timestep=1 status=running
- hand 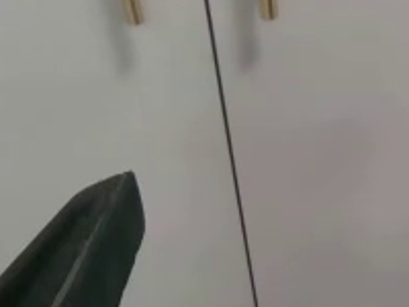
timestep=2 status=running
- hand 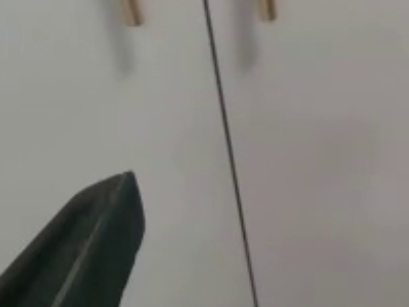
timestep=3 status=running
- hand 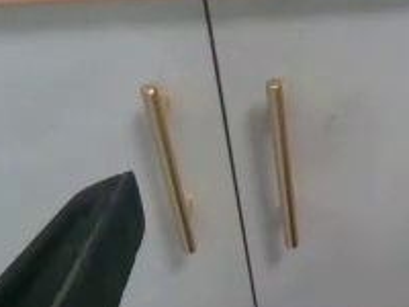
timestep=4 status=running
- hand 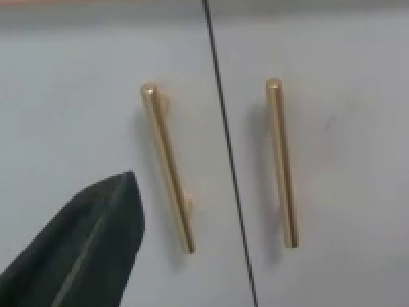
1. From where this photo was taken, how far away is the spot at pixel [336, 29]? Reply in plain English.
The distance between the camera and the spot at pixel [336, 29] comes out to 37.5 cm.
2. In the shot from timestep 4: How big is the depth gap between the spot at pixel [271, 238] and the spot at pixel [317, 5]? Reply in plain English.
Taking the spot at pixel [317, 5] as the reference, the spot at pixel [271, 238] is farther away by 9.7 cm.
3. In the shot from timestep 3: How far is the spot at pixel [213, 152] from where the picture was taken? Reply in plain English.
The depth at the spot at pixel [213, 152] is 43.0 cm.
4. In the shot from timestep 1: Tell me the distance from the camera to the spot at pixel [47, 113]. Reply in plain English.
Judging by eye, the spot at pixel [47, 113] is 42.5 cm from the camera.
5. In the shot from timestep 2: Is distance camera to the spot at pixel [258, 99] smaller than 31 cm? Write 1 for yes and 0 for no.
0
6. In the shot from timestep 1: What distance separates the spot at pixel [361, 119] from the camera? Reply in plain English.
The distance from the camera to the spot at pixel [361, 119] is 41.3 cm.
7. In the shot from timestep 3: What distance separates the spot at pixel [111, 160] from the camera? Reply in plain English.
The camera is separated from the spot at pixel [111, 160] by 43.8 cm.
